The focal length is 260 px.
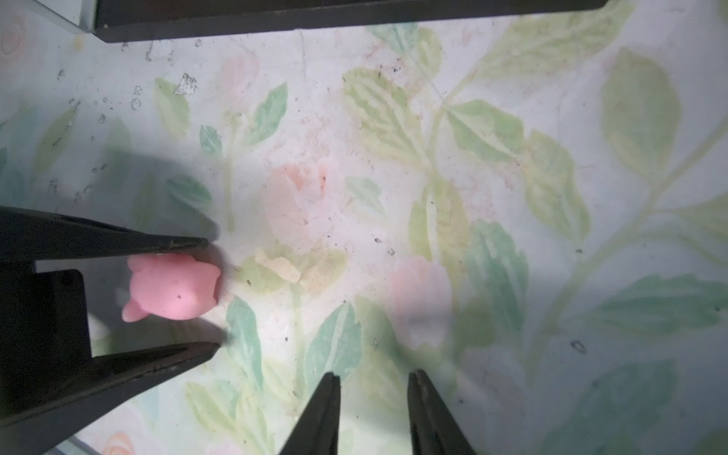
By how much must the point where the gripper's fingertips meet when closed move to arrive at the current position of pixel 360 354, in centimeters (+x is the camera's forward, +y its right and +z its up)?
(2.9, -0.4, -0.4)

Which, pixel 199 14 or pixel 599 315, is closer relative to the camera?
pixel 599 315

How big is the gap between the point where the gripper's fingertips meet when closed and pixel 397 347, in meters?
0.029

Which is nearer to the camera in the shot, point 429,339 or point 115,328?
point 429,339

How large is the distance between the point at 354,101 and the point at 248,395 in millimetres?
156

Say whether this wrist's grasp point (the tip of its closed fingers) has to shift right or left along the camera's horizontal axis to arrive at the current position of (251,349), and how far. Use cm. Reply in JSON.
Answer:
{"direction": "left", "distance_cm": 6.4}

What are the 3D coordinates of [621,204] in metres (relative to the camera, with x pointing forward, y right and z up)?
(0.101, 0.101, 0.011)

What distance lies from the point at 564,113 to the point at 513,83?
24 mm

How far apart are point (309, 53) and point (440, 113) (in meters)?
0.078

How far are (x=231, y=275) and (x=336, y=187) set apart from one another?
0.250 ft

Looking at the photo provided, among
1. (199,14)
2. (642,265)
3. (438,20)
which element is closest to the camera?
(642,265)

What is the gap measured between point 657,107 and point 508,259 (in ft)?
0.254

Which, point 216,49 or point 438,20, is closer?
point 438,20

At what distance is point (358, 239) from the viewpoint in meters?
0.127

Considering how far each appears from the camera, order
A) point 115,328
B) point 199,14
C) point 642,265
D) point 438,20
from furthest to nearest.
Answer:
point 115,328, point 199,14, point 438,20, point 642,265

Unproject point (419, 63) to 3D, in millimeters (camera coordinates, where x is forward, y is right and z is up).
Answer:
(123, 25, 77)

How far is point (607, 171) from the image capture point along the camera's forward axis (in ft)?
0.337

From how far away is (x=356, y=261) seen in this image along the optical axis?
0.127 m

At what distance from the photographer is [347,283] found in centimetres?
12.8

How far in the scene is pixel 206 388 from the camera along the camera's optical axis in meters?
0.146

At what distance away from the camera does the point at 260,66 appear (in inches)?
5.72

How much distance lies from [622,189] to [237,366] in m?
0.197

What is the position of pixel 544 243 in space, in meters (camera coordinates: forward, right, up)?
(0.107, 0.075, -0.003)

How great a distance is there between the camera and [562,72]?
4.25 inches

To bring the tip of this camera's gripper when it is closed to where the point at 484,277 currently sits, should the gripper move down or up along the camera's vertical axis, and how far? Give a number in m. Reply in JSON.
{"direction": "up", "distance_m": 0.033}

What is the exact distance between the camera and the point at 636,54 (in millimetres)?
102

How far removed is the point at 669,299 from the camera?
9.7 centimetres
